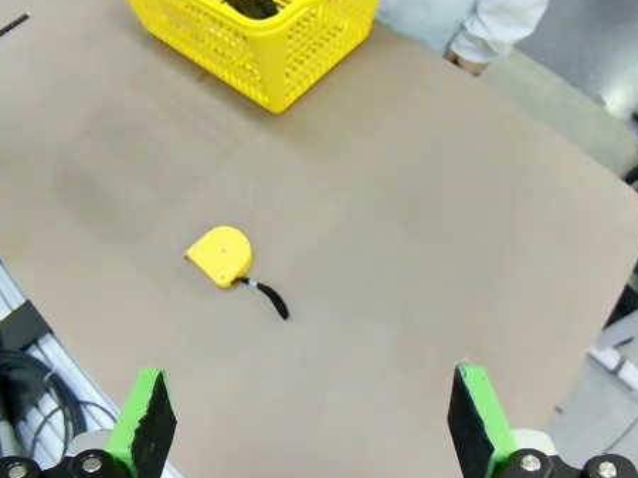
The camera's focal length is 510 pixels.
From the viewpoint of this photo, the basket at (321, 40) is 55.9 centimetres away.
By my estimate, the point at (308, 13) is 48.0 centimetres from the camera.
Given the point at (445, 240) and the point at (539, 102), the farther one from the lens is the point at (539, 102).
Of the point at (563, 420) and the point at (475, 299), nearest the camera position is the point at (475, 299).
The point at (226, 318) lies at roughly 52.7 centimetres from the camera.
